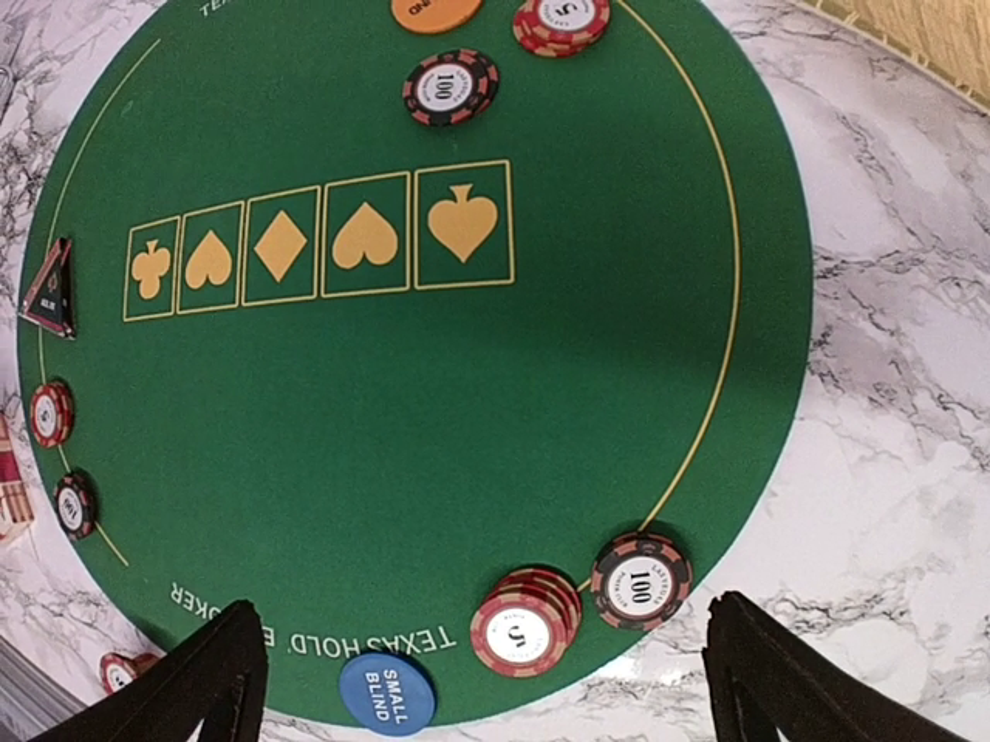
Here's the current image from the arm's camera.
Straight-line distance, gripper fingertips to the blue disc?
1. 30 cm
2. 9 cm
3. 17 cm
3
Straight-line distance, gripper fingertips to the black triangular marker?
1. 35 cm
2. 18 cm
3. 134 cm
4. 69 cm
1
